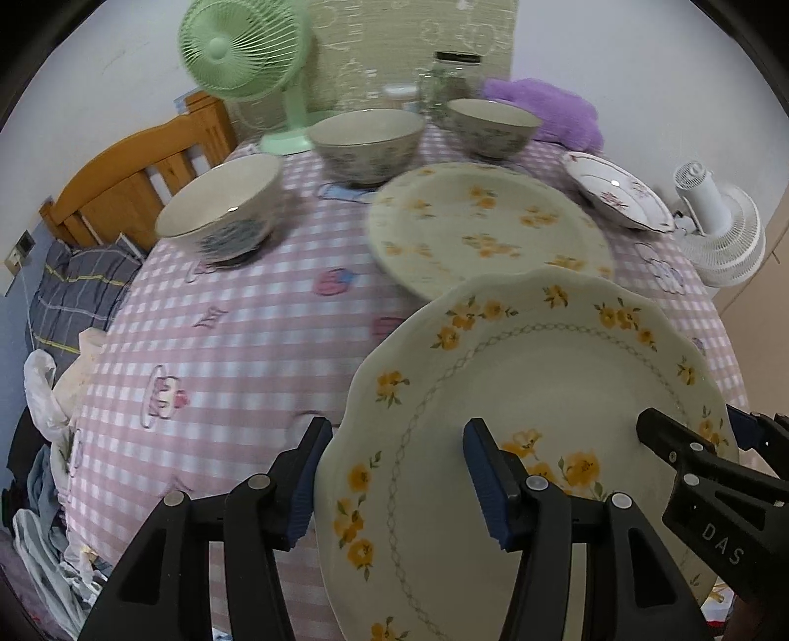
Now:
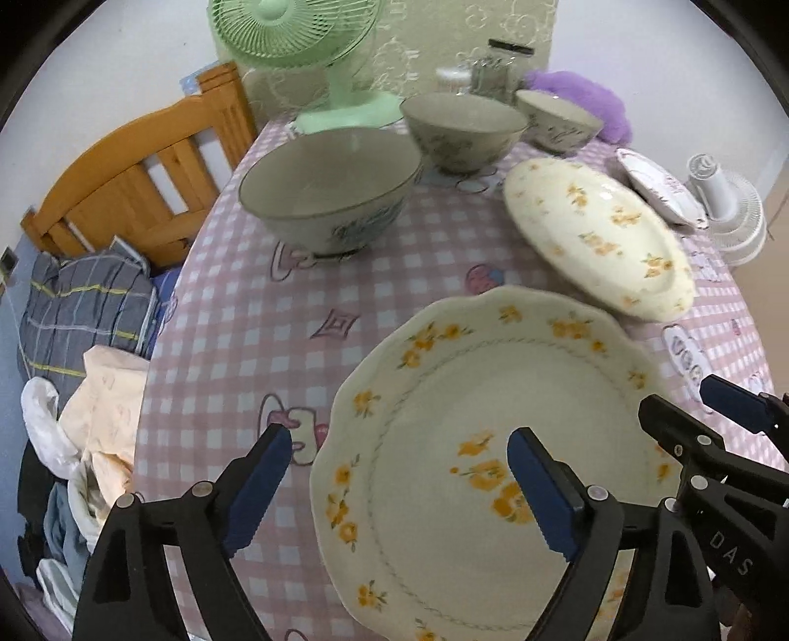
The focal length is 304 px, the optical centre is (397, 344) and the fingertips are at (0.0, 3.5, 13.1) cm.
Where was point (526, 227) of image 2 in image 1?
[373, 231]
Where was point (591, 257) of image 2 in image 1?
[469, 259]
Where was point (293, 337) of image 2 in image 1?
[183, 325]
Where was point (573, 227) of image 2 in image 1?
[461, 229]
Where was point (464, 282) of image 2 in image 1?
[315, 285]
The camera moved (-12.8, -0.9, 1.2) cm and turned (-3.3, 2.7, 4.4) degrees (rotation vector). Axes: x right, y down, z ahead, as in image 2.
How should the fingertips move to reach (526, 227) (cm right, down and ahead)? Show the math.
Same point in image 1: (373, 231)
Lens distortion: too large to triangulate
Estimated depth ~ 19.5 cm
Right of the camera ~ 9.4 cm
Down from the camera ~ -8.6 cm
Offset = (right, down, depth) - fingertips = (9.4, -8.6, 19.5) - (0.0, 3.5, 13.1) = (9.4, -12.1, 6.4) cm
Is that point where the fingertips would close? no
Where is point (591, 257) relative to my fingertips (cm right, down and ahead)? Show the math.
Same point in image 1: (469, 259)
Lens distortion: too large to triangulate
Estimated depth ~ 21.7 cm
Right of the camera ~ 16.8 cm
Down from the camera ~ -7.6 cm
Offset = (right, down, depth) - fingertips = (16.8, -7.6, 21.7) - (0.0, 3.5, 13.1) = (16.8, -11.1, 8.6) cm
Is that point where the fingertips would close? no
